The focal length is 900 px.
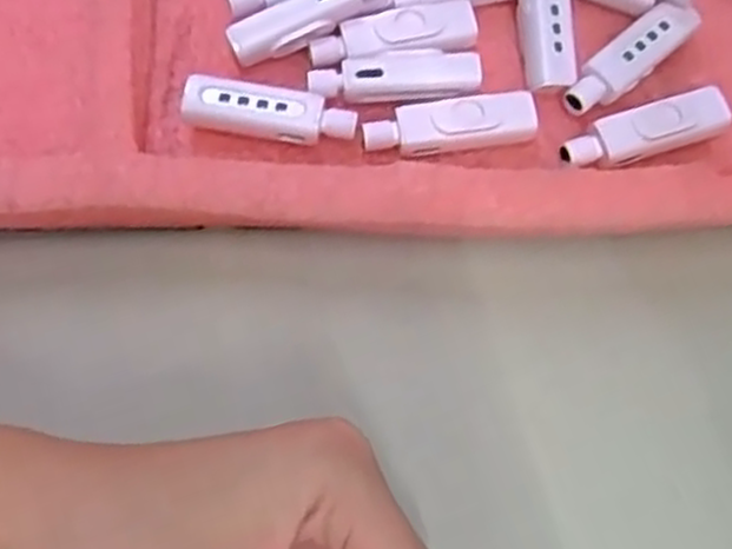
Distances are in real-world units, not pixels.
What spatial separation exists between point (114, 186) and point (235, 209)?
0.122ft

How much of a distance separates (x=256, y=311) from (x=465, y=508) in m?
0.092

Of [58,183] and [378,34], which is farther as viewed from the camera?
[378,34]

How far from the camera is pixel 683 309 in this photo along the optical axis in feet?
0.985

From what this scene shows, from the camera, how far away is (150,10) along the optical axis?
0.306 metres

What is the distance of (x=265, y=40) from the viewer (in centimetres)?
29.6

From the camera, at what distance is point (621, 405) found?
29.3 cm

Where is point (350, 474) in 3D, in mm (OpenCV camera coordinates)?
(-4, 48, 215)

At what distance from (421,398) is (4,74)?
177 millimetres

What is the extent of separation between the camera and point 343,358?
295mm

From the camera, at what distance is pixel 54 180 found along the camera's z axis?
26.9 cm

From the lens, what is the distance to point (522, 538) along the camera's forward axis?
28.1 cm

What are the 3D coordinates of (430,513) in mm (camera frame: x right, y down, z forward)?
(20, 75, 281)

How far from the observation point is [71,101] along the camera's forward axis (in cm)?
29.0

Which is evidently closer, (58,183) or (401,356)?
(58,183)

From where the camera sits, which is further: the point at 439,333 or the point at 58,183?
the point at 439,333

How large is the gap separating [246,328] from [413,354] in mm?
56

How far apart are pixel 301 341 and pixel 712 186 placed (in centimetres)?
13.9

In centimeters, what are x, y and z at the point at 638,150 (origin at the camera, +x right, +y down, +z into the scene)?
(8.9, -4.1, 29.4)

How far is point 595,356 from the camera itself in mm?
297

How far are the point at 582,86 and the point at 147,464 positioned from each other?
7.25 inches
